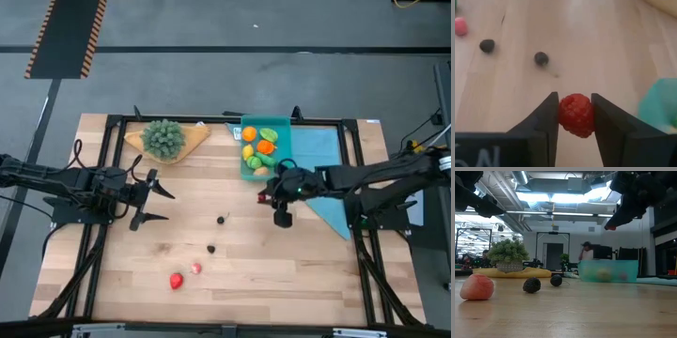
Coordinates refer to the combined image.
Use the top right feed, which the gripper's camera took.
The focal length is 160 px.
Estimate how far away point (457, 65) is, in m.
0.280
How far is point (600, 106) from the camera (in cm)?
8.5
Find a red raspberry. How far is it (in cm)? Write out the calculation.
Location: (576, 118)
Edge pixels: (575, 93), (577, 135)
Size in pixels = sqrt((577 - 575)^2 + (135 - 93)^2) = 42 px
True size ≈ 2.5 cm
Distance = focal length * true size / size in pixels = 160 * 2.5 / 42 = 9.5 cm
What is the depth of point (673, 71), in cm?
28.6
